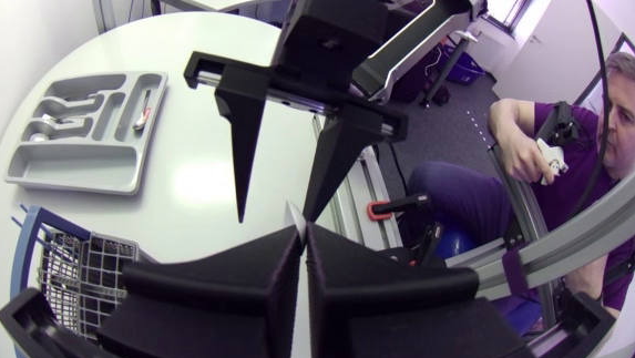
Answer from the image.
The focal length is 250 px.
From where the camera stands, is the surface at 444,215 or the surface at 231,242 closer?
The surface at 231,242.
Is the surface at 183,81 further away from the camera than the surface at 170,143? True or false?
True.
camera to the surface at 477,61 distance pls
269.8 centimeters.
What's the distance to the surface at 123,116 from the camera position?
35.1 centimeters.
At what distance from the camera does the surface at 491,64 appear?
273.8 centimeters.
